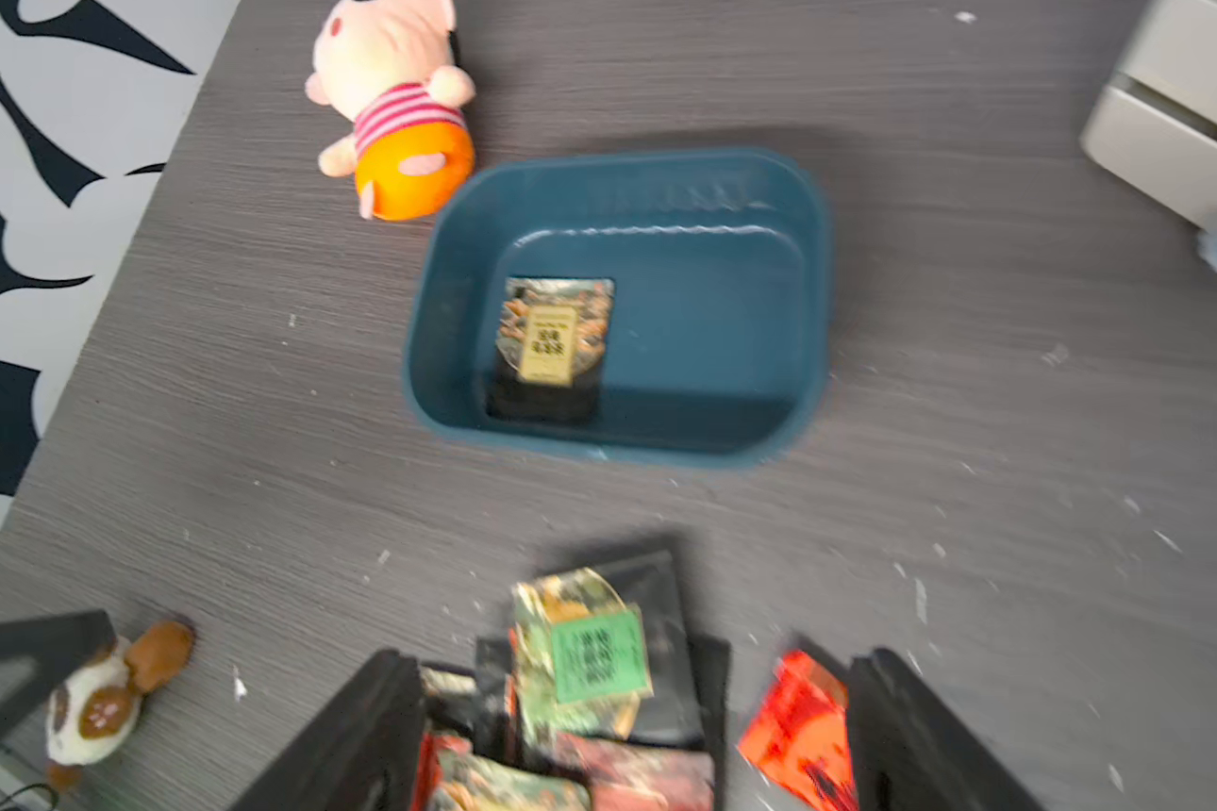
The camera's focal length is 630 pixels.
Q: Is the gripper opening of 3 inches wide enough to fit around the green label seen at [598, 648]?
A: yes
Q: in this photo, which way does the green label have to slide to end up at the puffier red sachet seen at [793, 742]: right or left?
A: right
